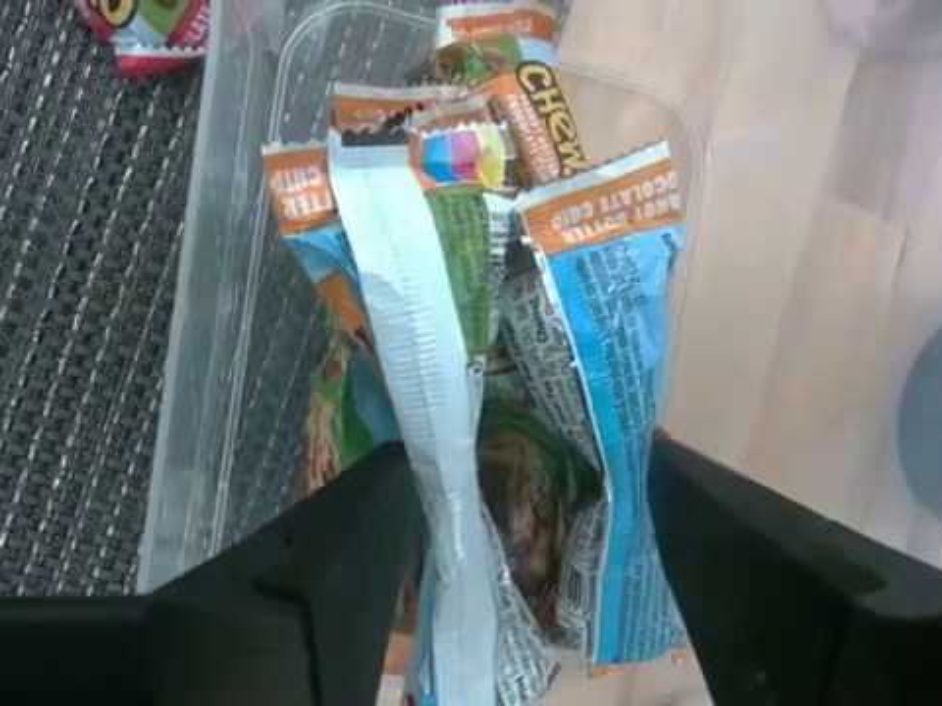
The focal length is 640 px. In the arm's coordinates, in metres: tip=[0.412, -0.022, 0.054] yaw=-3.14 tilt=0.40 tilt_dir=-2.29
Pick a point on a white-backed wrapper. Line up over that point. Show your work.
White-backed wrapper: at (426, 410)
Going straight down, the gripper lands at: (490, 438)
Offset right in the picture ≈ -0.019 m
Offset up in the picture ≈ 0.010 m
Picture right, in the arm's axes = (cos(yaw), sin(yaw)) = (cos(-3.14), sin(-3.14)) = (-1.000, -0.002)
Picture up, in the arm's axes = (-sin(yaw), cos(yaw)) = (0.002, -1.000)
Move = offset right × picture right + offset up × picture up = -0.019 × (-1.000, -0.002) + 0.010 × (0.002, -1.000) = (0.019, -0.010) m
New position = tip + move = (0.412, -0.022) + (0.019, -0.010) = (0.431, -0.032) m
Length of the move = √(0.019² + (-0.010)²) = 0.021 m
Already lined up (within 0.02 m)? 0.021 ≥ 0.02, so no
